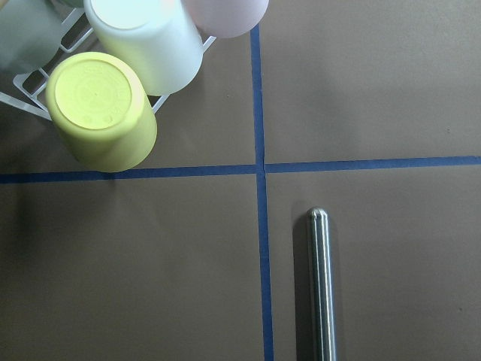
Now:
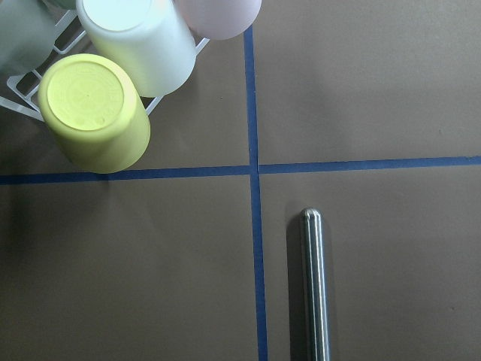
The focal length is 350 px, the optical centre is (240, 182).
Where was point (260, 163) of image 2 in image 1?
[266, 162]
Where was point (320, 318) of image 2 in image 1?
[327, 318]
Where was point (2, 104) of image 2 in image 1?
[8, 102]
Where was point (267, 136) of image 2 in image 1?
[273, 135]
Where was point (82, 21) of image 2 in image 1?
[90, 19]
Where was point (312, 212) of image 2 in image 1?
[318, 212]
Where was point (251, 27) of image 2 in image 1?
[257, 26]
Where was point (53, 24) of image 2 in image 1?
[60, 22]
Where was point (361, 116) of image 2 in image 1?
[368, 115]
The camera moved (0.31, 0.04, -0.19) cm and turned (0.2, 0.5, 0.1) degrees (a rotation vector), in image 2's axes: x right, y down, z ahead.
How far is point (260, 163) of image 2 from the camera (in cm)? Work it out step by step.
Match in image 1: (266, 162)
Lens distortion: small
Corrected for the turn = (266, 162) rotated by (-0.2, -0.5, -0.1) degrees = (263, 163)
Shift in x = 263 - 260 = 3 px, too small to triangulate
Estimated depth ≈ 37.3 cm
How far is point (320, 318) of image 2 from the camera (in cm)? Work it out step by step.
Match in image 1: (327, 318)
Lens distortion: small
Corrected for the turn = (327, 318) rotated by (-0.2, -0.5, -0.1) degrees = (324, 319)
Shift in x = 324 - 320 = 4 px, too small to triangulate
Estimated depth ≈ 35.1 cm
